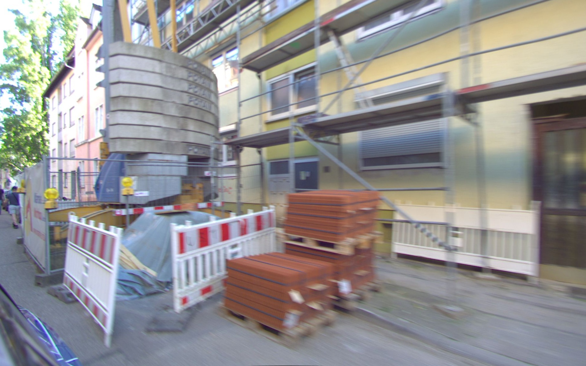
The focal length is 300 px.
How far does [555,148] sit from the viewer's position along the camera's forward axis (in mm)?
4448

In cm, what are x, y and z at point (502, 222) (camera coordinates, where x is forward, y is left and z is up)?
(466, -328, -61)

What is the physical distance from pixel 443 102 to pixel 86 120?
2520cm

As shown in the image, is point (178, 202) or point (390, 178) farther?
point (178, 202)

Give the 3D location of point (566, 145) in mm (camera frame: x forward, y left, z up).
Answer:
(4360, -3978, 516)

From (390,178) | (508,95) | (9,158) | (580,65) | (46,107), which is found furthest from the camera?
(9,158)

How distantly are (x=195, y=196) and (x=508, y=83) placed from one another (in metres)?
6.82

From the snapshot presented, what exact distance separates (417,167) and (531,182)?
1718 mm

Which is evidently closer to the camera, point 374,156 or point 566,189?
point 566,189

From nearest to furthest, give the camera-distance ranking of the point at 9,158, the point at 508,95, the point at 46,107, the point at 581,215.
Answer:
the point at 508,95 < the point at 581,215 < the point at 46,107 < the point at 9,158

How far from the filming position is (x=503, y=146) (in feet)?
15.5

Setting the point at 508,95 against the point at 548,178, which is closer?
the point at 508,95

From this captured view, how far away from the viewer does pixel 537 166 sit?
454 centimetres

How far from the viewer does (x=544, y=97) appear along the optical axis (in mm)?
4373

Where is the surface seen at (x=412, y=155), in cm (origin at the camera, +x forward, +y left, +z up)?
(575, -234, 48)

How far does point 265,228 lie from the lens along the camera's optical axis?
27.2 feet

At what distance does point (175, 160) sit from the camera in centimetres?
675

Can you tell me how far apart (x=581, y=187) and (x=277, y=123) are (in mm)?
6281

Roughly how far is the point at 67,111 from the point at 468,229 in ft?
111

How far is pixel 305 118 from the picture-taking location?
20.7ft

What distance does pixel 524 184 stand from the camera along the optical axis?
4532 millimetres

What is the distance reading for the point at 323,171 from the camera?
7.18 m

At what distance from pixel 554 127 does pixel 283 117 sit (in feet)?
18.6
